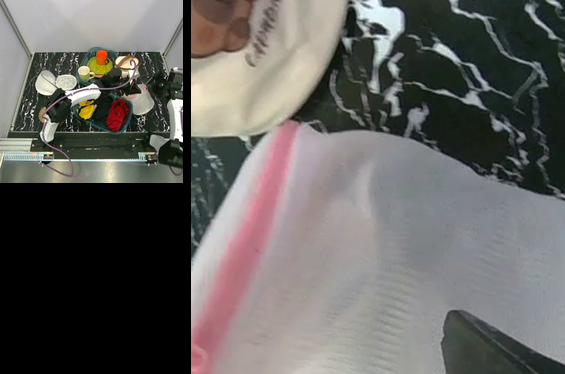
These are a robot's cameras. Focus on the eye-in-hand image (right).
Q1. From this vantage point, how far off is point x=291, y=106? Roughly is fine. Tell me briefly.
A1. I'd say 14 in.

Q2. Which is the closer of the two, point x=501, y=369 or point x=342, y=164? Tell me briefly.
A2. Point x=501, y=369 is nearer.

Q3. Please compare point x=463, y=82 and point x=451, y=232 and say which is nearer to the camera. Tell me briefly.
A3. Point x=451, y=232 is nearer.

Q4. Depth of point x=429, y=143 minus depth of point x=473, y=300? Roughly is fine. Tell me briefly.
A4. Point x=429, y=143 sits 6 in further back.

Q5. How far off is point x=291, y=106 from point x=473, y=300? Roughly is fine. Tell me briefly.
A5. About 8 in.

Q6. Find the real distance, not the image one, between point x=342, y=164 and point x=463, y=82. Roughly is fine. Tell me briefly.
A6. Looks like 6 in.

